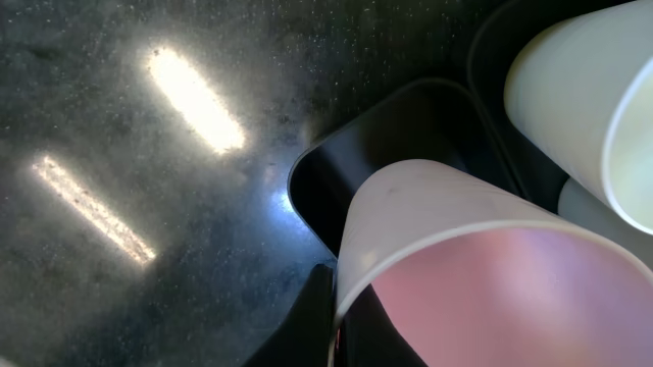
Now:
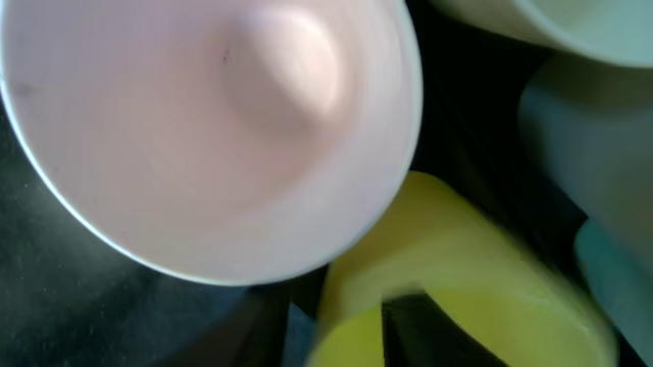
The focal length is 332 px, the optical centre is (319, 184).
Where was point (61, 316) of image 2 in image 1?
[173, 330]
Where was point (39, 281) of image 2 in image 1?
[162, 302]
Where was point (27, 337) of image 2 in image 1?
[140, 345]
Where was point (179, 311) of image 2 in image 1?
[272, 329]
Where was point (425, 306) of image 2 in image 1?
on the gripper
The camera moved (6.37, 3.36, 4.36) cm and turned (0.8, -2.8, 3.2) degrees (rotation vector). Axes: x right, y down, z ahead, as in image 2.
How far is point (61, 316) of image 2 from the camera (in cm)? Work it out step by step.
Same point in image 1: (173, 330)
Lens distortion: small
Without the rotation = (173, 330) rotated by (-0.8, 2.8, -3.2) degrees = (199, 340)
Parallax in x = 199 − 61 = 138 px
Pixels from centre = 199 − 319 = -120 px
Depth = (focal length × move right − pixels from centre × move ahead) ÷ parallax = (332 × 6.37 − (-120) × 4.36) ÷ 138 = (2114.84 − (-523.2)) ÷ 138 = 2638.04 ÷ 138 = 19.1 cm
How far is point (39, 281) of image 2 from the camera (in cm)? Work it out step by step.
Same point in image 1: (162, 302)
Lens distortion: small
Without the rotation = (162, 302) rotated by (-0.8, 2.8, -3.2) degrees = (187, 313)
Parallax in x = 187 − 39 = 148 px
Pixels from centre = 187 − 319 = -132 px
Depth = (focal length × move right − pixels from centre × move ahead) ÷ parallax = (332 × 6.37 − (-132) × 4.36) ÷ 148 = (2114.84 − (-575.52)) ÷ 148 = 2690.36 ÷ 148 = 18.2 cm
